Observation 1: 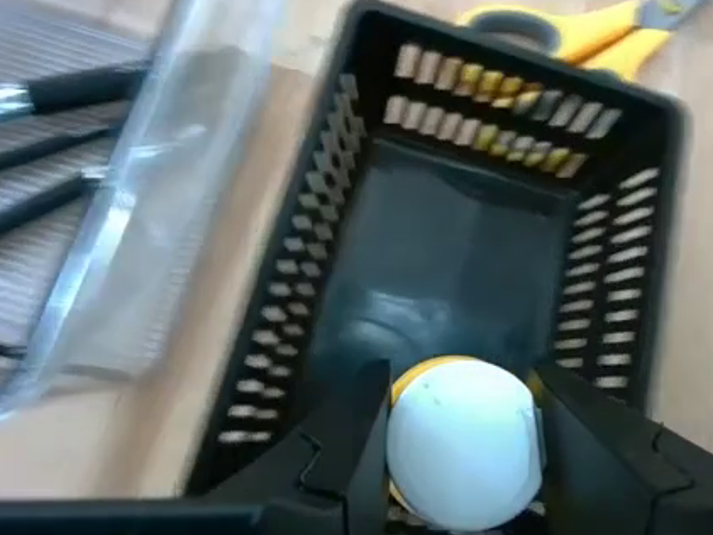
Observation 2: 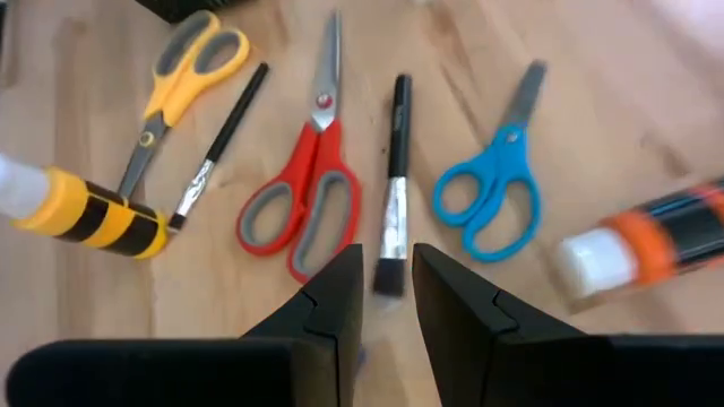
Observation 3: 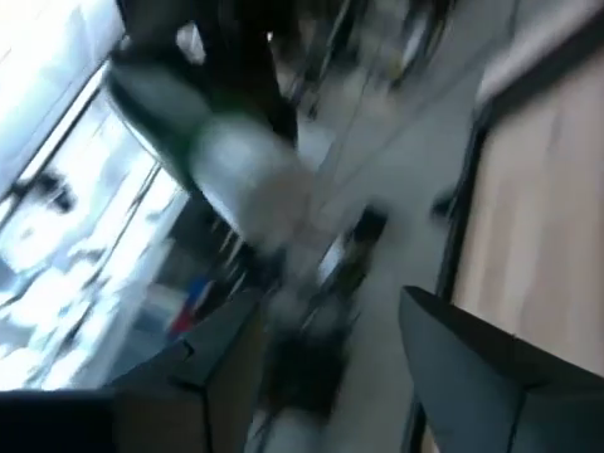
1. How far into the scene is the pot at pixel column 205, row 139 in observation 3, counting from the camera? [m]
I'd say 0.169 m.
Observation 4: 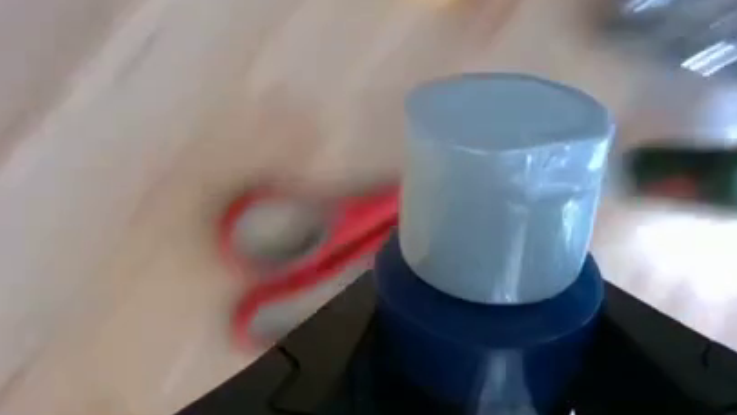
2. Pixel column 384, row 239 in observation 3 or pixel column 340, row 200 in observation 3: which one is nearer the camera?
Pixel column 384, row 239 in observation 3, by the look of it.
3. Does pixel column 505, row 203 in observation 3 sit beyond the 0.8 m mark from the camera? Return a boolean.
false
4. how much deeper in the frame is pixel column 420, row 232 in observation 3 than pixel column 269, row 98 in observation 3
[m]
Approximately 2.614 m.
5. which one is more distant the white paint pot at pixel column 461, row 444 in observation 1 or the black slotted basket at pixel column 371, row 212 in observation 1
The black slotted basket is more distant.
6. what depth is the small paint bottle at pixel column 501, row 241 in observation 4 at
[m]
About 0.073 m.
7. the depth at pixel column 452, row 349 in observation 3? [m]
0.078 m or so.
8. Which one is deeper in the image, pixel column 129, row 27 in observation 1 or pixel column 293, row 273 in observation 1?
Pixel column 129, row 27 in observation 1 is more distant.
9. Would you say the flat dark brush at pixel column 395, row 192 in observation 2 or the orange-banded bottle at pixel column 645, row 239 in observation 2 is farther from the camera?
The flat dark brush is further.
